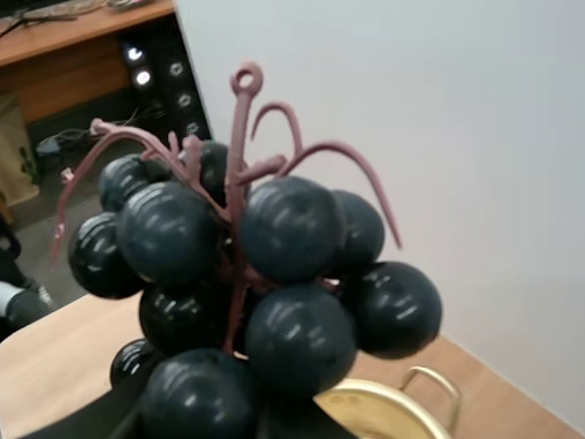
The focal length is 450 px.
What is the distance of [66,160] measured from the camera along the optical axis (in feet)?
8.218

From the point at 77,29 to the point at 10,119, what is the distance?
1.948 ft

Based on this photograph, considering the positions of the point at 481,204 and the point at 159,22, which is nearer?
the point at 481,204

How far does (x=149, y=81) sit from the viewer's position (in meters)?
2.150

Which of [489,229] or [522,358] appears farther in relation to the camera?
[522,358]

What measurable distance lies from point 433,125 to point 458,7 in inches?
3.72

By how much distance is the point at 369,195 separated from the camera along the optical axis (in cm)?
50.6

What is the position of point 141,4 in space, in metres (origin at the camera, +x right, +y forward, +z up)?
(-0.719, 2.126, 1.021)

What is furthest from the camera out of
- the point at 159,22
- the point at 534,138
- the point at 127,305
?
the point at 159,22

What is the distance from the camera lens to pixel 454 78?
0.351 metres

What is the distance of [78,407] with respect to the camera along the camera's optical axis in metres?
0.473

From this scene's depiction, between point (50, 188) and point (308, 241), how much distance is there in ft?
8.326

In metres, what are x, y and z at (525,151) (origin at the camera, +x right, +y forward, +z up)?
(0.168, 0.331, 0.049)

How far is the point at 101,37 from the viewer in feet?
7.798

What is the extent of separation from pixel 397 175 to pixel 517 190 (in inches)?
4.93

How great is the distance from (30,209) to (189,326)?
2395 mm

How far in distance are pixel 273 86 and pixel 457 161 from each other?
0.878 ft

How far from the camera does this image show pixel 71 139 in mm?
2519

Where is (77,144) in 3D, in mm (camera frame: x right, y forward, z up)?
(-1247, 2551, 435)

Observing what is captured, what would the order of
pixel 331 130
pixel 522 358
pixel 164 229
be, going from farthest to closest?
pixel 331 130
pixel 522 358
pixel 164 229

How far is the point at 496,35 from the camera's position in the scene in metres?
0.309

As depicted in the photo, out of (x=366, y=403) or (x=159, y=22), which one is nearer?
(x=366, y=403)

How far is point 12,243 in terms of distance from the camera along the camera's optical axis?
1.342 metres
